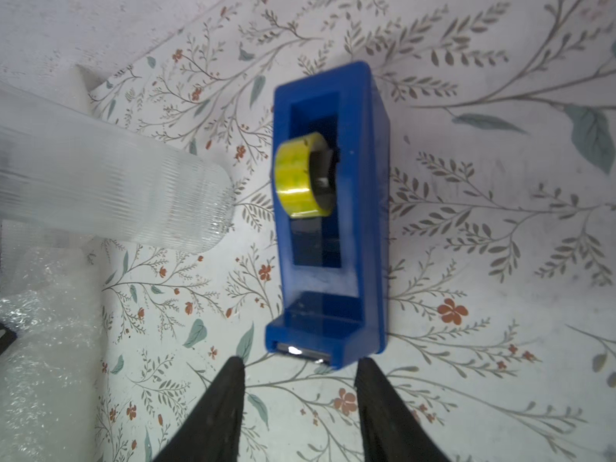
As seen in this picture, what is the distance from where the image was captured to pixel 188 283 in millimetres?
262

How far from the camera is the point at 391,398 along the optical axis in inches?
2.92

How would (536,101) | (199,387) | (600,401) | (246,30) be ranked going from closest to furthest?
(600,401)
(536,101)
(199,387)
(246,30)

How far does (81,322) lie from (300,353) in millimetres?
323

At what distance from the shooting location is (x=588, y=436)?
13.0 cm

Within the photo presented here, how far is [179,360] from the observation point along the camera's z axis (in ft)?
0.83

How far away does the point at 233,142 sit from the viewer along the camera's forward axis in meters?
0.26

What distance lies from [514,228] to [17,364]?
444mm

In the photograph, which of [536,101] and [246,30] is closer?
[536,101]

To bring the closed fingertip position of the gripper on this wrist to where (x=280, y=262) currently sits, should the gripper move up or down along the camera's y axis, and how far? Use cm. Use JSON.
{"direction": "up", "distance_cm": 3.2}

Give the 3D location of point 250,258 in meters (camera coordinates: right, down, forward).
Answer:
(-0.053, 0.023, 0.232)

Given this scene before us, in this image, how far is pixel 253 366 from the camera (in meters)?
0.22

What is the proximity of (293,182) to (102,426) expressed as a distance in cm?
36.7

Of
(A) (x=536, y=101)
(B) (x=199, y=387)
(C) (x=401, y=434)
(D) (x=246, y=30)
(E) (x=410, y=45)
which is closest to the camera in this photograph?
(C) (x=401, y=434)

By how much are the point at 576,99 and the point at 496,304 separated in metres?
0.12

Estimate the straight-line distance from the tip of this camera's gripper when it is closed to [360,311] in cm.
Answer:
5.2

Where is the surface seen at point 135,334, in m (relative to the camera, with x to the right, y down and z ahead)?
(-0.197, 0.110, 0.289)

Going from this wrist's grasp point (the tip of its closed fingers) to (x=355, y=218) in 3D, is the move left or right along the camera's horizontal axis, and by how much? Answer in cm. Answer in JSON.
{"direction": "right", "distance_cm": 2.6}

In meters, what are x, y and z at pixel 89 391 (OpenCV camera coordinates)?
(-0.256, 0.175, 0.297)

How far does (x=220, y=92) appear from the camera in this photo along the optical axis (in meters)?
0.28

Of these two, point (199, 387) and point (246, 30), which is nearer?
point (199, 387)

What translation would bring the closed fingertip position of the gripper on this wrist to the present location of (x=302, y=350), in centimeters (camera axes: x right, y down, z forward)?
(-0.1, 0.5, 3.1)

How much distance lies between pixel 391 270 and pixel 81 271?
0.37 meters

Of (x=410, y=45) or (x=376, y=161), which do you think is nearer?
(x=376, y=161)

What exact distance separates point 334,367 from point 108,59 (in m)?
0.54

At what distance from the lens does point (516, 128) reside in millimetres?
157

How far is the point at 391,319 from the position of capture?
17.3 cm
